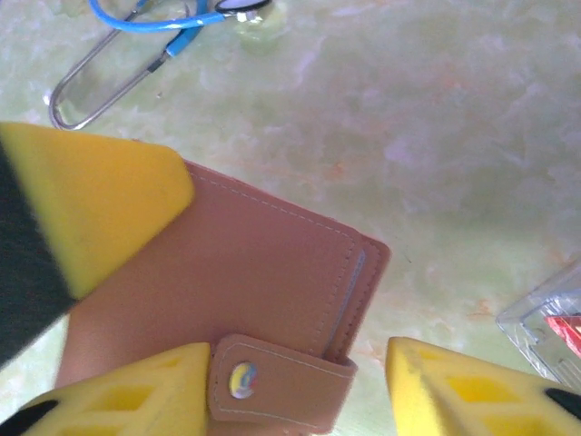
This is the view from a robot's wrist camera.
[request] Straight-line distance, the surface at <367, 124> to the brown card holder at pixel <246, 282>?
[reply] 6.9 inches
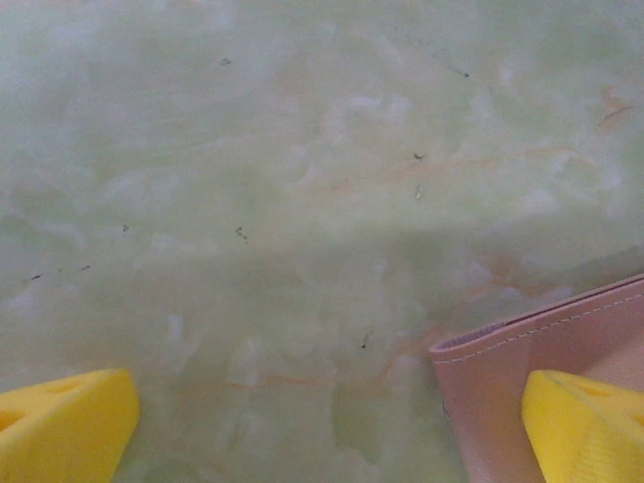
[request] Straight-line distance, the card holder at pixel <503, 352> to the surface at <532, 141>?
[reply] 2.5 inches
